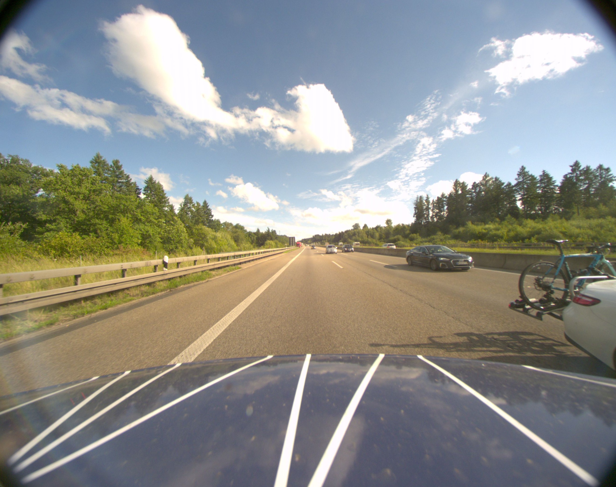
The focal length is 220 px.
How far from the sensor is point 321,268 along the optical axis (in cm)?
1514

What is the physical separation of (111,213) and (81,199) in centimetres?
483

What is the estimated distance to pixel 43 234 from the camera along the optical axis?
3495 cm

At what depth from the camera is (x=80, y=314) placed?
17.2 ft

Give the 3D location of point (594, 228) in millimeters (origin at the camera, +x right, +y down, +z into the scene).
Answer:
(66135, -4029, 50238)

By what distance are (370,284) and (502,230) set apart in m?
90.0

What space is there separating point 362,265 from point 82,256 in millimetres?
20163

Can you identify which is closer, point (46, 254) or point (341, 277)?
point (341, 277)

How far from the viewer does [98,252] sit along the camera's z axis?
16.0m

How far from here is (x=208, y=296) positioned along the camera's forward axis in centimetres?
749

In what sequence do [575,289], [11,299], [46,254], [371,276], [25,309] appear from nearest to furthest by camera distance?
[575,289] → [25,309] → [11,299] → [371,276] → [46,254]

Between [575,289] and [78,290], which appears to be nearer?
[575,289]

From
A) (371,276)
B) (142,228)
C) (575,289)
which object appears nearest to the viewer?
(575,289)

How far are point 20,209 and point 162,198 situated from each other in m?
34.0

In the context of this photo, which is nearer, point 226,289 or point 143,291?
point 143,291

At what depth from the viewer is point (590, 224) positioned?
56.9m

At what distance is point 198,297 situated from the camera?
739 cm

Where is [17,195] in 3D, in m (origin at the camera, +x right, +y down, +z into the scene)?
(-48.12, -8.29, 35.72)

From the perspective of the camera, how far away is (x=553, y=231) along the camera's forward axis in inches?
2116

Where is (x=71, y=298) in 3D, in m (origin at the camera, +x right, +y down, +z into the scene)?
(-5.42, 1.19, 4.93)

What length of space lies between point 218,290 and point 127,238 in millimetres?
14613

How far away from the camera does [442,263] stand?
1239 centimetres

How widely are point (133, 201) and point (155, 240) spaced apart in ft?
26.2
